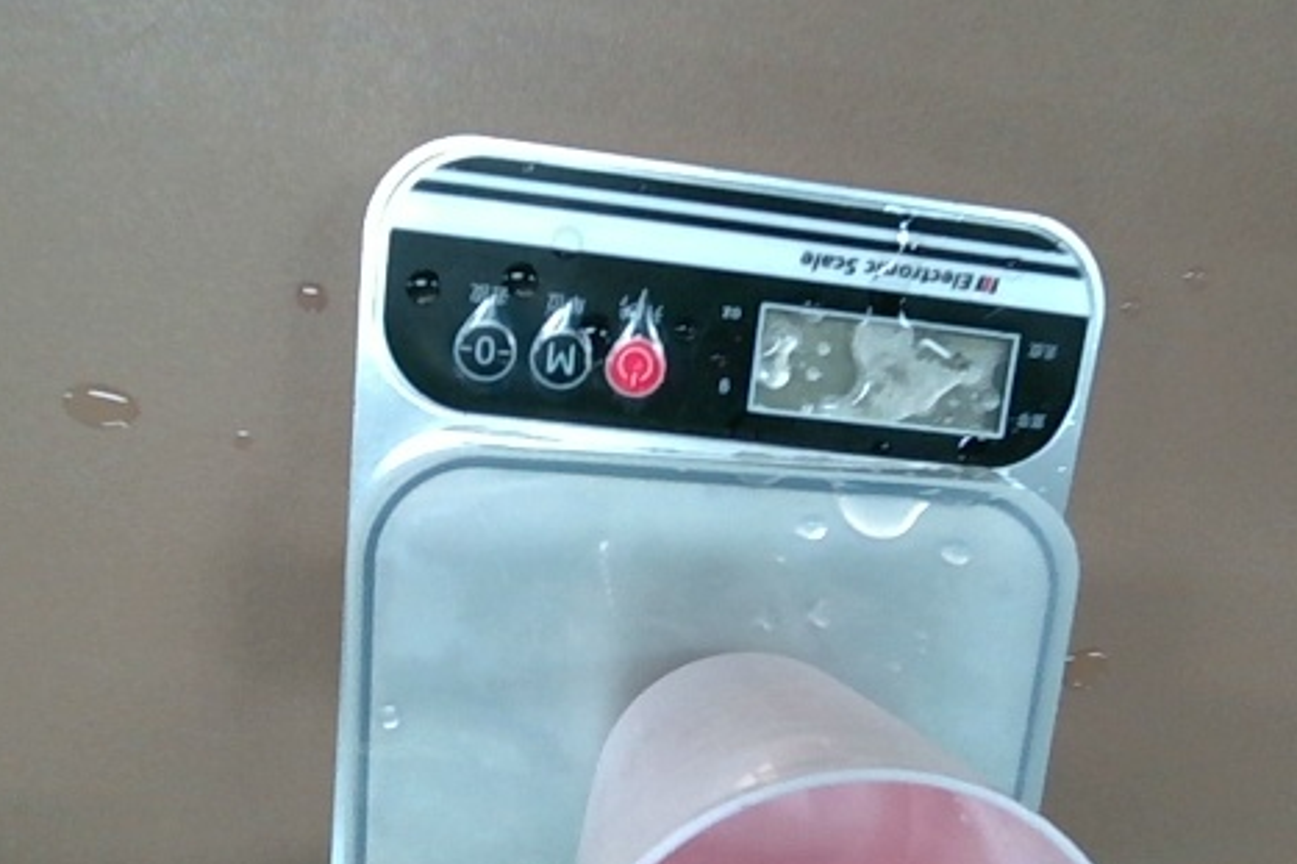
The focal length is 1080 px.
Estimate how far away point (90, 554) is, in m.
0.224
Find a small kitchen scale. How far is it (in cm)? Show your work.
Pixel: (681, 415)
Edges: (344, 592), (1068, 627)
Size in pixels = sqrt((1068 - 344)^2 + (627 - 592)^2) = 725 px
Physical size: about 14.2 cm
Distance from the camera = focal length * physical size / size in pixels = 1080 * 14.2 / 725 = 21.2 cm
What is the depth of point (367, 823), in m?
0.211
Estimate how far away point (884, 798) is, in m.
0.203
